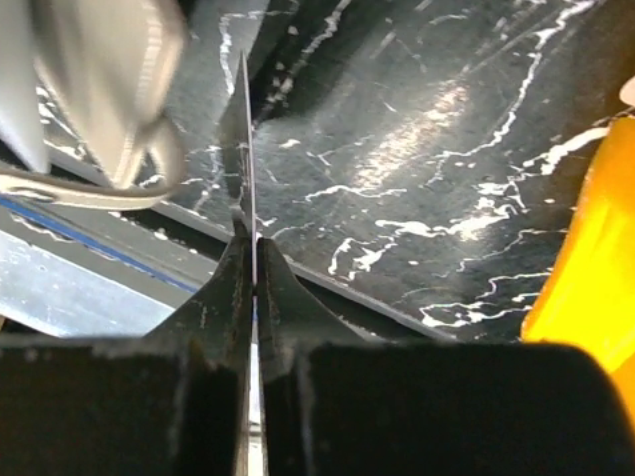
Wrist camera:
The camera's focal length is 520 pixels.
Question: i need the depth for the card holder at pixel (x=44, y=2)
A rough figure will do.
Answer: The depth is 128 mm.

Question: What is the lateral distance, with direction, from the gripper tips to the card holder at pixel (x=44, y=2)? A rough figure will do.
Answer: About 52 mm to the left, I think.

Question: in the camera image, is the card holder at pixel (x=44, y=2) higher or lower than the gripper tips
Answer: The card holder at pixel (x=44, y=2) is higher in the camera image.

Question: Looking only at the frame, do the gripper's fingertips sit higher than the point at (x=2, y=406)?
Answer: Yes.

